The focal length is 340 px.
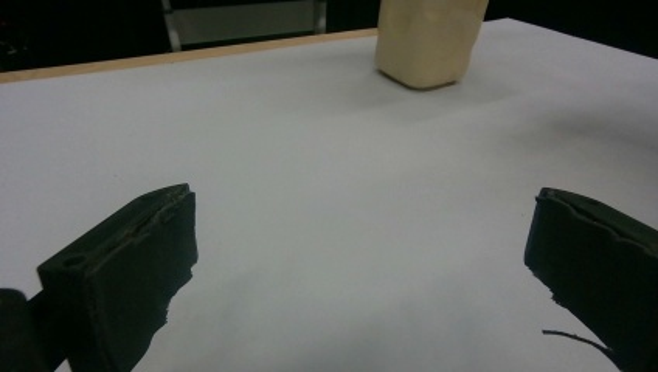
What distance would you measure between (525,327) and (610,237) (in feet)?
0.351

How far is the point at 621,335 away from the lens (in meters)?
0.067

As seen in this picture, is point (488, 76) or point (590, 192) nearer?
point (590, 192)

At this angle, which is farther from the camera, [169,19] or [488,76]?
[169,19]

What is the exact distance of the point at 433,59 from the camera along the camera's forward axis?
0.325 m

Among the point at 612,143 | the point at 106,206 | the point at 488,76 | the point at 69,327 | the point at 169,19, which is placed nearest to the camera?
the point at 69,327

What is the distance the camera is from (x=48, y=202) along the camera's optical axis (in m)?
0.200

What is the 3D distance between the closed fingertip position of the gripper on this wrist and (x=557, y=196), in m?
0.056

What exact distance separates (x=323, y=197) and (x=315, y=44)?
0.314 m

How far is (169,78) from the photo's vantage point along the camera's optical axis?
1.143 ft

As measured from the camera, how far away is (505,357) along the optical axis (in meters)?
0.142

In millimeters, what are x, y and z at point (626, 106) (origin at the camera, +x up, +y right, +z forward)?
(83, 307, 345)

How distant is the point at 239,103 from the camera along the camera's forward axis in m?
0.311

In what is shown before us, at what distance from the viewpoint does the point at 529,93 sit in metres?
0.360

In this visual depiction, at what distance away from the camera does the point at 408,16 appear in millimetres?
314

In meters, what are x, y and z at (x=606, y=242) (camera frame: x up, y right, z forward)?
(-0.012, 0.057, 0.069)

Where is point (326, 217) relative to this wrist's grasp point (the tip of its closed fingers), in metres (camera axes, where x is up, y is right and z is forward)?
(-0.011, -0.011, 0.088)

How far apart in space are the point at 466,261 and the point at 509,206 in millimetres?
62

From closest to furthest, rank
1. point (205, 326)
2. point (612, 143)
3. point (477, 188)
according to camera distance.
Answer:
point (205, 326)
point (477, 188)
point (612, 143)

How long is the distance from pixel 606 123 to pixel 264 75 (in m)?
0.341

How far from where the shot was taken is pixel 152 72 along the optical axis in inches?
14.13

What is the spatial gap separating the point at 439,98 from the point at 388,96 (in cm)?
5.2

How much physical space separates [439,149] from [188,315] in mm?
209

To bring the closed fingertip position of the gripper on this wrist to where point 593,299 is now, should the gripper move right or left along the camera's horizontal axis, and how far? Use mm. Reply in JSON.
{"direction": "right", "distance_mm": 48}

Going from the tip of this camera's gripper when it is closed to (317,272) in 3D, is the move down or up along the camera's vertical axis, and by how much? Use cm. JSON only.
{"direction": "down", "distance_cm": 3.6}

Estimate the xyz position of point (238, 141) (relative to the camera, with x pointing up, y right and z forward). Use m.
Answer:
(0.034, -0.070, 0.260)

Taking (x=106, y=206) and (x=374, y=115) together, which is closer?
(x=106, y=206)
